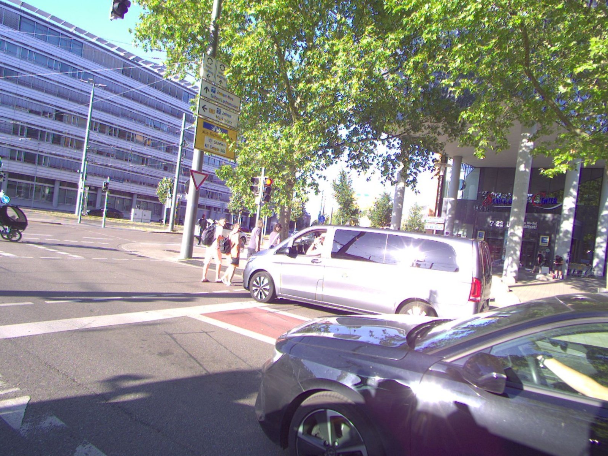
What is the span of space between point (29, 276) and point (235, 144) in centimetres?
965

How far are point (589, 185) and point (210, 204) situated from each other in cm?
6410

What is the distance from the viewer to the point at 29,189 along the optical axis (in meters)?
53.4

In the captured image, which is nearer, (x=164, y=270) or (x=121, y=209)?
(x=164, y=270)

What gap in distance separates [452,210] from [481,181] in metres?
6.10

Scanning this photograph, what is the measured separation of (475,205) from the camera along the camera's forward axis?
3815 centimetres

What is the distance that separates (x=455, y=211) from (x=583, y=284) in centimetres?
1233

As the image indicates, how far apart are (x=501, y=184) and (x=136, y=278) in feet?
129

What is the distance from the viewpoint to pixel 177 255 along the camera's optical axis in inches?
627

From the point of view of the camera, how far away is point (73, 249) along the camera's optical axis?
13856 mm

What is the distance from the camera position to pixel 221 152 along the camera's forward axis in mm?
15457

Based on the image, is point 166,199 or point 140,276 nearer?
point 140,276

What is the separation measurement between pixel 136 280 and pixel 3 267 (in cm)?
272

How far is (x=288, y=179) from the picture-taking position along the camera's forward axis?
57.6ft

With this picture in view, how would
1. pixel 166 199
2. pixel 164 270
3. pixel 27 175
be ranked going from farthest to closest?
1. pixel 27 175
2. pixel 166 199
3. pixel 164 270

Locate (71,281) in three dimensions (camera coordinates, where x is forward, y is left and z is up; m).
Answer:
(7.89, 4.86, -1.07)

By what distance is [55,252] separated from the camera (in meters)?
12.2

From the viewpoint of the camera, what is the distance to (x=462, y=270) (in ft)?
20.0

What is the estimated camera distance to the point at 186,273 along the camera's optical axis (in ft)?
37.5

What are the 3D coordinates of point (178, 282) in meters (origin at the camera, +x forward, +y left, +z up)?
(9.65, 3.22, -1.34)

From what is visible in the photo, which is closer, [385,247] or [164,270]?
[385,247]

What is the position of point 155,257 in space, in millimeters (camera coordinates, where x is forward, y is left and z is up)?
(14757, 5818, -1121)

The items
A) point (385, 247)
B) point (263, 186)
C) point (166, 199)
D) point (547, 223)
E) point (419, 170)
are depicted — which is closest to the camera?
point (385, 247)
